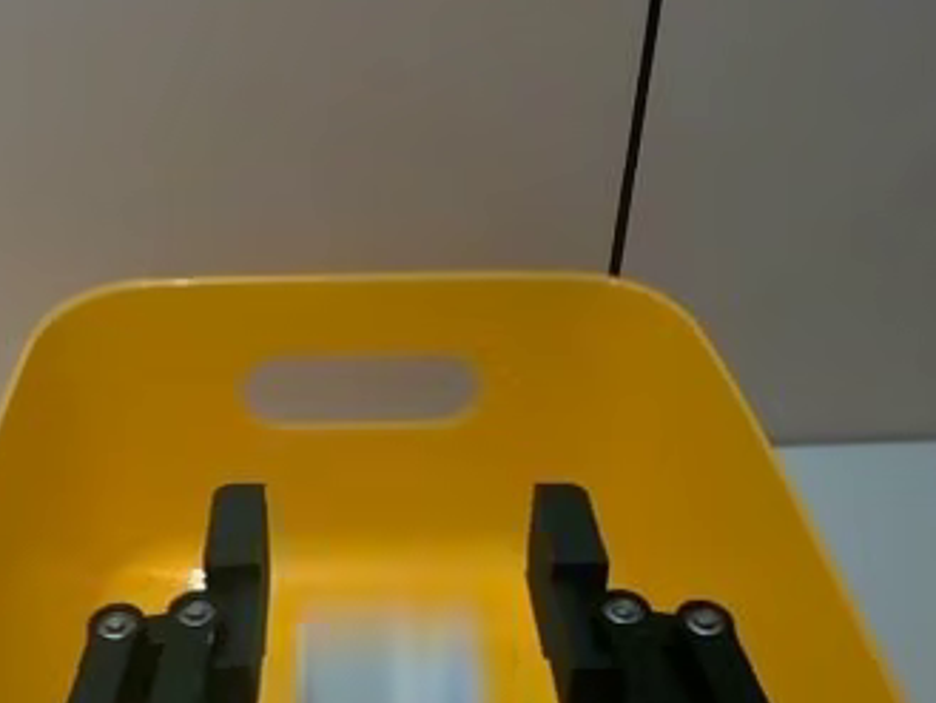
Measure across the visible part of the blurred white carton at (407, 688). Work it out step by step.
Physical size ≈ 6.3 cm
Edge pixels: (297, 688), (485, 688)
Apparent size = 485 − 297 = 188 px
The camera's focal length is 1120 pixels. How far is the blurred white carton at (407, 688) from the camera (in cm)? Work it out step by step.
Depth = focal length × physical size / apparent size = 1120 × 6.3 / 188 = 37.5 cm
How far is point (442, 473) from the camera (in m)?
0.394
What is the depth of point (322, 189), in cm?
39.2
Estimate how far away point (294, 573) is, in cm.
40.6
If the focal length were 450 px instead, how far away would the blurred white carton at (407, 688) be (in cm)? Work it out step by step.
Depth = focal length × physical size / apparent size = 450 × 6.3 / 188 = 15.1 cm
